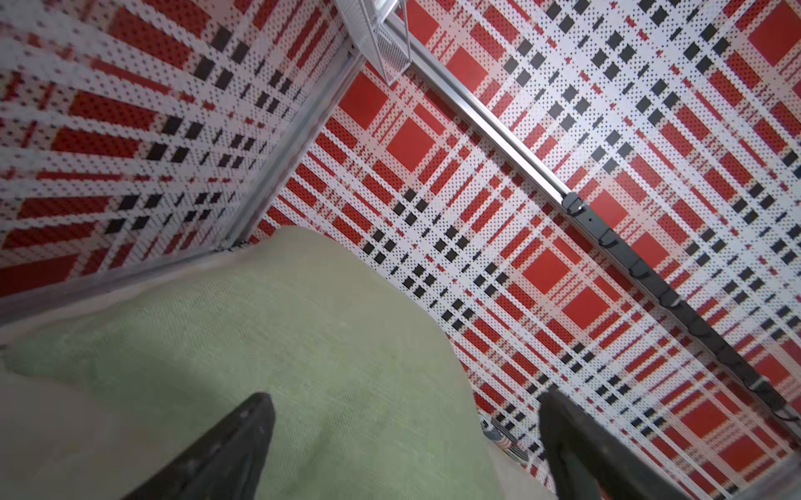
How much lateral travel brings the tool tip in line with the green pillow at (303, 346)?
Should be 88 mm to the left.
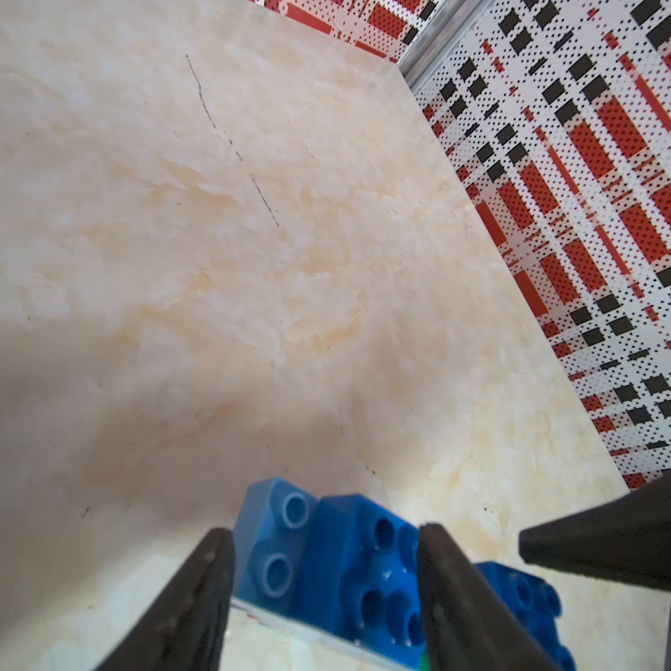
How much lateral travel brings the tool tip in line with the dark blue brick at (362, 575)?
Should be 10 mm to the right.
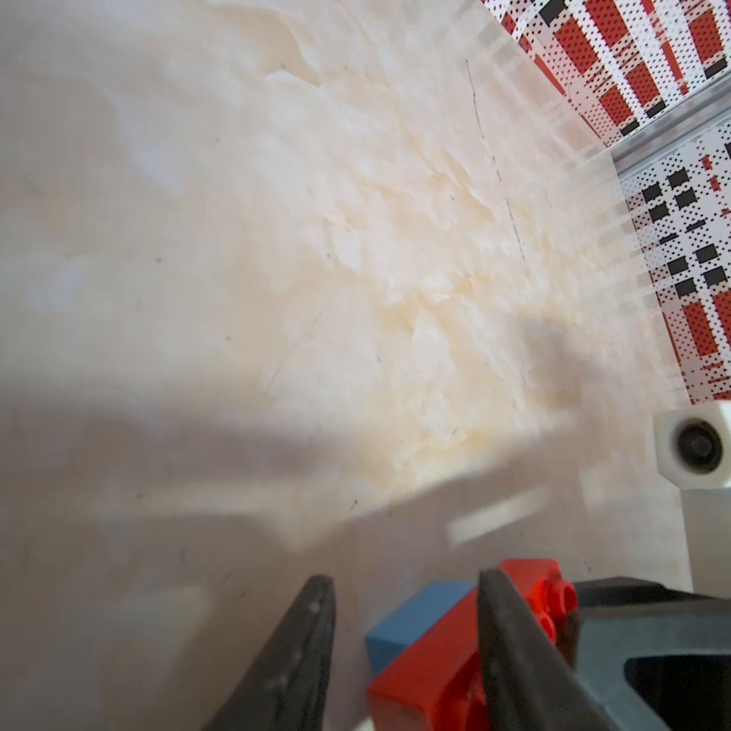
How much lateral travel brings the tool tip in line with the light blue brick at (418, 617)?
Should be 5 mm to the right.
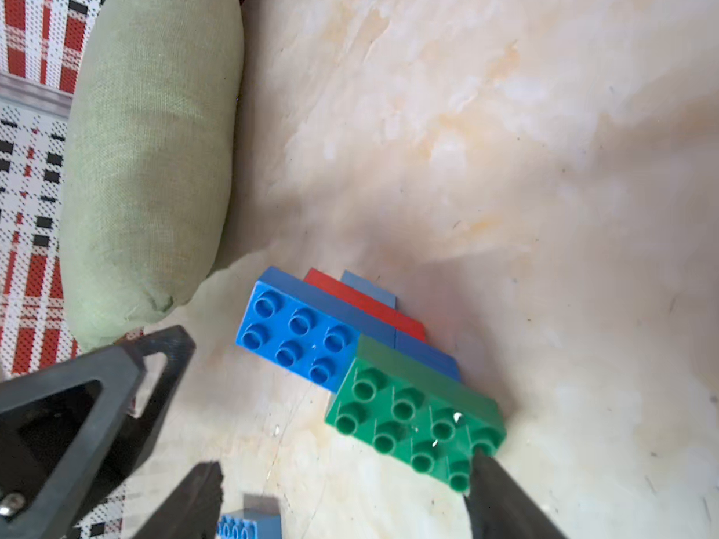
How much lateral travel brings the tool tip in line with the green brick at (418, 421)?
Should be 29 mm to the right.
